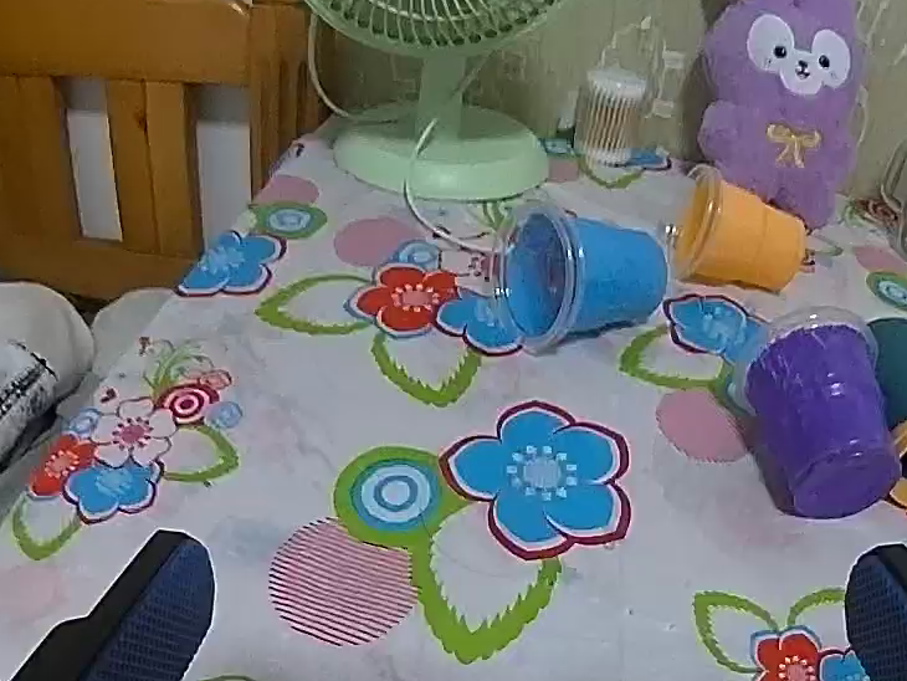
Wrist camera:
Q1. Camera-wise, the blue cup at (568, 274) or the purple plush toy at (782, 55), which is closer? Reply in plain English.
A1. Between the blue cup at (568, 274) and the purple plush toy at (782, 55), the one that comes first in depth is the blue cup.

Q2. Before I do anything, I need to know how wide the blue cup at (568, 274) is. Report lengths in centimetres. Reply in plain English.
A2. To fit around the blue cup at (568, 274), the fingers should spread 9.4 centimetres.

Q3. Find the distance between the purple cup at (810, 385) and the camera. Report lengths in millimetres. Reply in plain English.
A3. The purple cup at (810, 385) appears at a camera distance of 335 millimetres.

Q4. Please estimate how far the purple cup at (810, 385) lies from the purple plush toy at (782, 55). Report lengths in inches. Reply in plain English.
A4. Measured in 3D, the distance from the purple cup at (810, 385) to the purple plush toy at (782, 55) is 13.7 inches.

